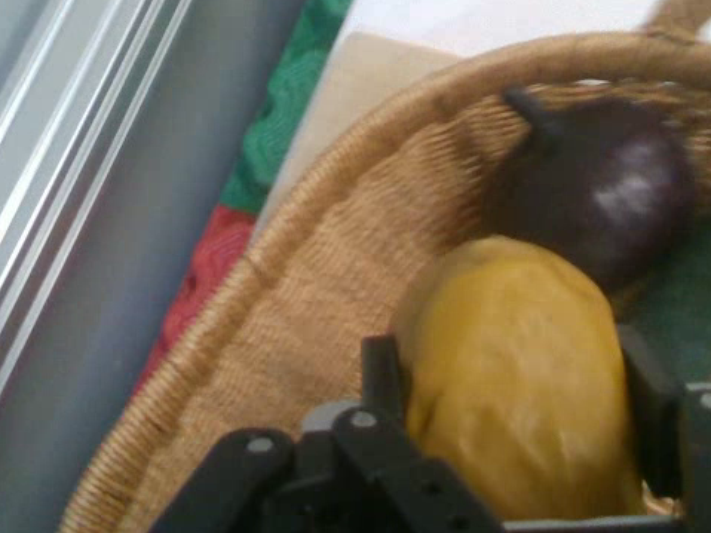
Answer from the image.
| the basket at 309,305/the fruit at 517,377 closer to camera | The fruit. |
| distance from point 342,269 to the basket at 309,305 | 0.8 inches. |
| depth to point 152,58 | 22.1 inches. |
| distance from camera to point 616,189 | 12.2 inches. |
| additional distance point 229,63 beyond point 325,400 | 12.5 inches. |
| camera range to point 411,250 | 15.2 inches. |
